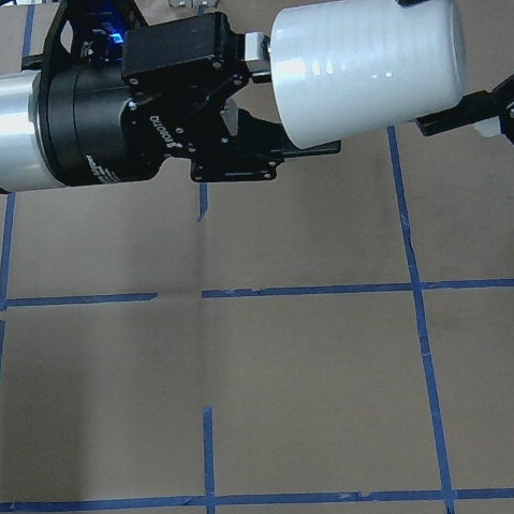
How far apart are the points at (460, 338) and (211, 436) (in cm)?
30.2
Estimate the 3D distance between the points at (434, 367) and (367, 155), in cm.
28.9
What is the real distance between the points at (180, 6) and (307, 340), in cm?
52.2
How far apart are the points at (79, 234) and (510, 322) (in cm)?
51.6
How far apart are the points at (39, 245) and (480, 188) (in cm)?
54.6
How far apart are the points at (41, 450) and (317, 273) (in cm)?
37.7
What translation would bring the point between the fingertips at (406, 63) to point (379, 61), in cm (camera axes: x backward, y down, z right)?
2.0, 0.6, -1.9
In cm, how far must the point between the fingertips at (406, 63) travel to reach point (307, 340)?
50.5
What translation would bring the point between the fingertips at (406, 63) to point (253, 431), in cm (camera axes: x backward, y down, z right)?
-43.7, 25.8, -3.9
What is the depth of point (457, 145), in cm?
95.0
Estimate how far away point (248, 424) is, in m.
0.819
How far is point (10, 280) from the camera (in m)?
0.906
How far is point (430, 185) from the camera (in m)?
0.931
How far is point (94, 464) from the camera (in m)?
0.806
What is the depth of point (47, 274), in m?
0.908
